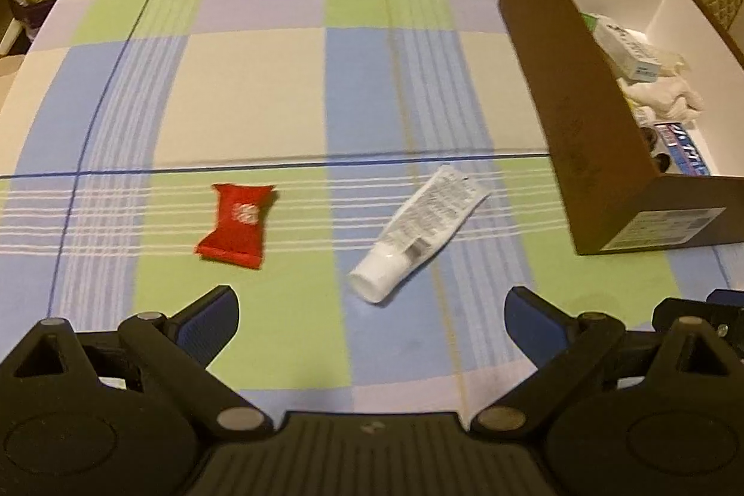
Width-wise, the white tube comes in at 4.2 cm.
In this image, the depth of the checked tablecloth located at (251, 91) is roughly 39.4 cm.
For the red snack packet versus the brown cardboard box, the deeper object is the brown cardboard box.
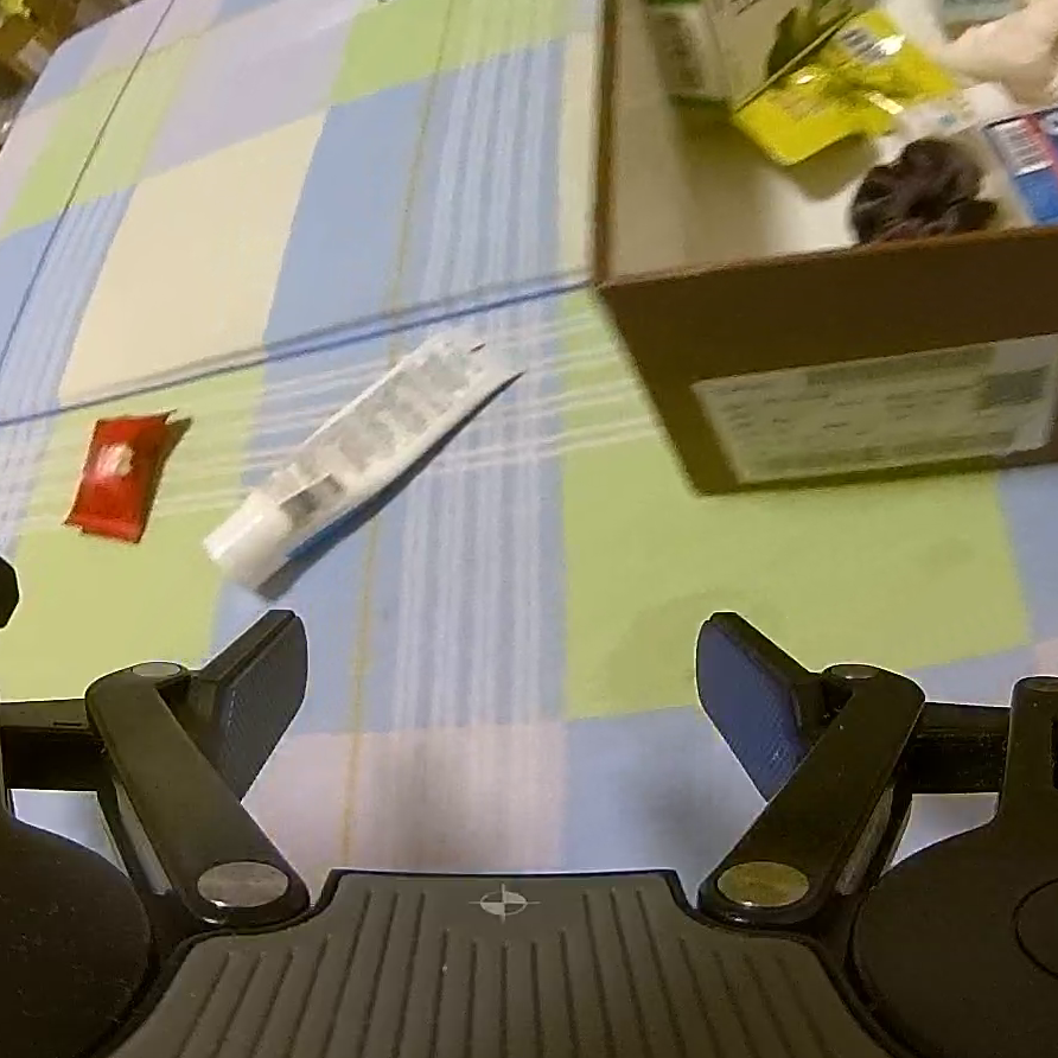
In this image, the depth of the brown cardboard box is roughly 18.3 cm.
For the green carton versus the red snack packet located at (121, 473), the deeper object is the red snack packet.
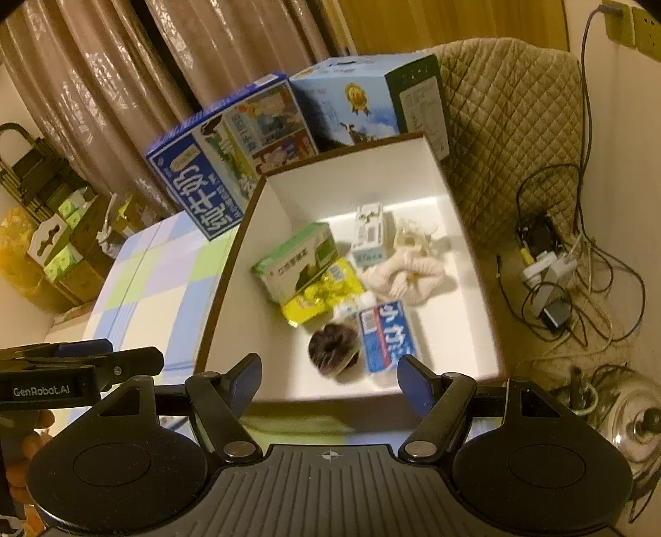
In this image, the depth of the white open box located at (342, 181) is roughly 44.7 cm.
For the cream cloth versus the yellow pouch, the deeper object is the yellow pouch.
